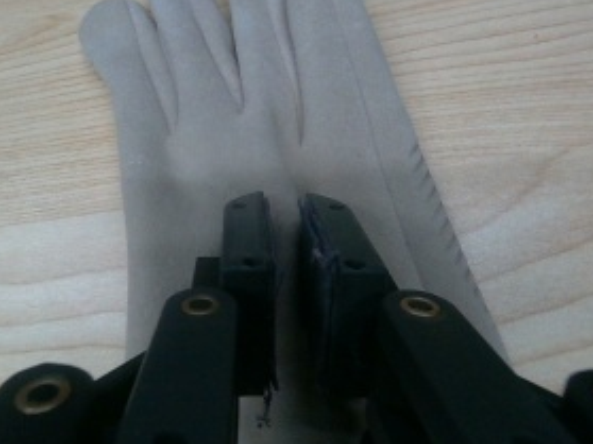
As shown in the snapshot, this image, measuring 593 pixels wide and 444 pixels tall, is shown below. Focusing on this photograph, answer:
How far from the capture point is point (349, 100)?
123 millimetres

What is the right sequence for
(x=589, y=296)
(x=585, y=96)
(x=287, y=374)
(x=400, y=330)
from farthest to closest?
(x=585, y=96) > (x=589, y=296) > (x=287, y=374) > (x=400, y=330)

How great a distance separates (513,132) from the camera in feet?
0.45

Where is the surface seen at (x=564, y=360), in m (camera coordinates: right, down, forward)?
(0.057, 0.030, 0.107)

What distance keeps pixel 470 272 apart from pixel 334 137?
45 millimetres

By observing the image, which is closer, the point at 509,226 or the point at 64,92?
the point at 509,226

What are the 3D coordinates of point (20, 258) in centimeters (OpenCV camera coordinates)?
(-8.0, 1.1, 12.5)

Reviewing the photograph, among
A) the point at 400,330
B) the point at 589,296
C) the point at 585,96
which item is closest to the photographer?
the point at 400,330

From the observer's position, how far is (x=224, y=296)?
7.0 cm

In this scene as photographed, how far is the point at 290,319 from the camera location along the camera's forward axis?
0.300 ft

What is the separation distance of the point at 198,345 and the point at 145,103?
0.10 m

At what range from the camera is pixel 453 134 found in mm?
137

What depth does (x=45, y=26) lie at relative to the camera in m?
0.17

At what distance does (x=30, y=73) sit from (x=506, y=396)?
177 mm

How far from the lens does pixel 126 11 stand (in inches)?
6.38

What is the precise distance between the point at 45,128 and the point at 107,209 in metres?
0.04

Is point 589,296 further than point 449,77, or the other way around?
point 449,77

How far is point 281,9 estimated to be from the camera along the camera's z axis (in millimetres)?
151

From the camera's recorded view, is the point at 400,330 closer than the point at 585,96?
Yes

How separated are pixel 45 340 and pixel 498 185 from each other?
12.5cm

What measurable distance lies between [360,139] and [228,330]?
6.8cm

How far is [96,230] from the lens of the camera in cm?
12.7

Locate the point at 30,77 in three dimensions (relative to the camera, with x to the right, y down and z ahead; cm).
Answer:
(-9.8, -5.3, 15.8)
